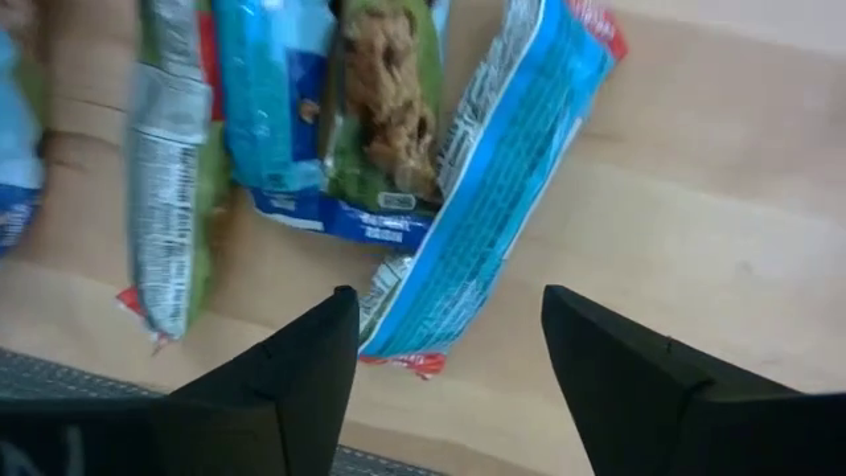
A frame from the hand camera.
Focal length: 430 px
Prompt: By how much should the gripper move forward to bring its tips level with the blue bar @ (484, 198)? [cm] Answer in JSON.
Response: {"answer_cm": 2.0}

